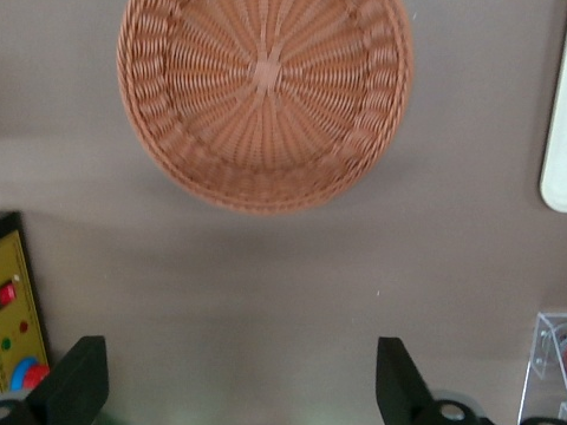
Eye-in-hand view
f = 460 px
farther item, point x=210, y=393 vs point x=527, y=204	Point x=210, y=393
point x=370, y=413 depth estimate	25 inches
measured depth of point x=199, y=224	22 inches
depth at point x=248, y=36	19 inches
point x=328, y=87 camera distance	19 inches
